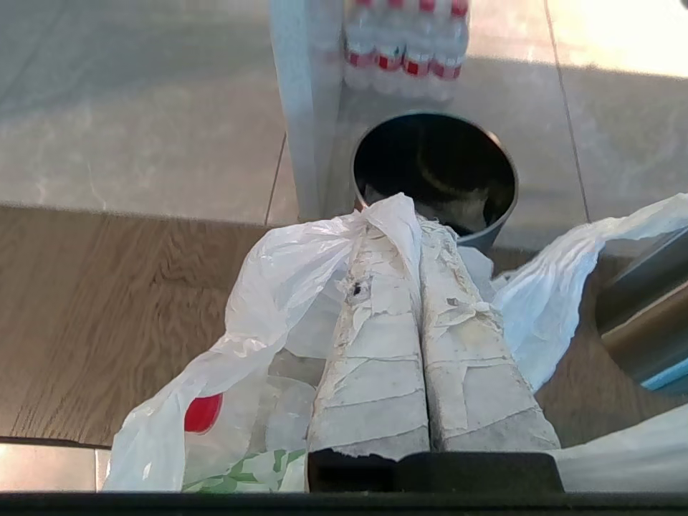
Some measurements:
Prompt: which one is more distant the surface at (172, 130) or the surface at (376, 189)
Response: surface at (172, 130)

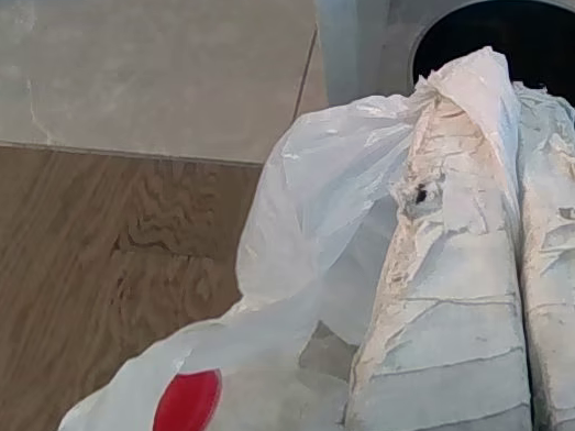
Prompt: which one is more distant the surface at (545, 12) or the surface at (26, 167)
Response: surface at (26, 167)

